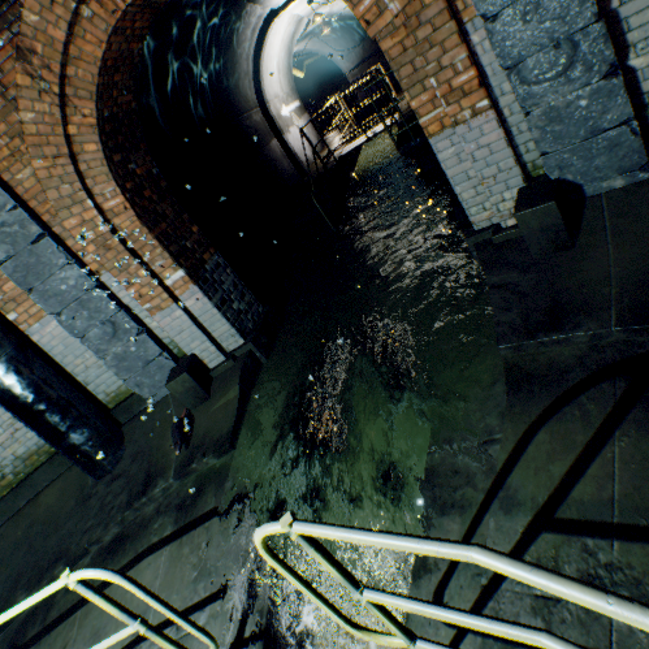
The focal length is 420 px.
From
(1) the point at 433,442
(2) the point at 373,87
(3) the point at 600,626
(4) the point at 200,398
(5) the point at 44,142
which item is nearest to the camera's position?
(3) the point at 600,626

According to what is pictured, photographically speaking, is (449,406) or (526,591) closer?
(526,591)

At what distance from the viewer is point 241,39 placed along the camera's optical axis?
907 cm

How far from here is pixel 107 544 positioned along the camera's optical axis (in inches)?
182

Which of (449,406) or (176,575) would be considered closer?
(449,406)

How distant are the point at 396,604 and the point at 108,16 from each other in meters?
5.10

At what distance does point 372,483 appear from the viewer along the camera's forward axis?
3496mm

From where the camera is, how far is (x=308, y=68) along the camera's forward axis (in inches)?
1078

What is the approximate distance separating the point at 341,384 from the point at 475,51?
3404mm

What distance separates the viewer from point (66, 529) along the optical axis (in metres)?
5.07

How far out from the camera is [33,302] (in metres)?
5.04

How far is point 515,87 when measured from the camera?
3100mm

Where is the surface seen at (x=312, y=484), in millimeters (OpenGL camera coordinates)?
(-101, -1401, -3839)

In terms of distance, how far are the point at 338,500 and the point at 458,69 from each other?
3683 millimetres

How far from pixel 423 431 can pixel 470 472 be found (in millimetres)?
736

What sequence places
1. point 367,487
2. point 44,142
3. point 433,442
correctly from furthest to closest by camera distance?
1. point 44,142
2. point 367,487
3. point 433,442

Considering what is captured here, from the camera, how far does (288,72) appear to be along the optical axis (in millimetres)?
14115

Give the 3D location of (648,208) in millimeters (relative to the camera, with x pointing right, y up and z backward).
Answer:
(2464, 888, -3084)

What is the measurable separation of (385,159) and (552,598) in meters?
12.0

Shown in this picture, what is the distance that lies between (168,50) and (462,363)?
6.61m

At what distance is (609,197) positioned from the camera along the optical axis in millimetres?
3305

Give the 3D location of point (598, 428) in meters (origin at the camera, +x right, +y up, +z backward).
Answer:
(1.60, -0.59, -2.48)

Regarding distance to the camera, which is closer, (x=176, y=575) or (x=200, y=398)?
(x=176, y=575)
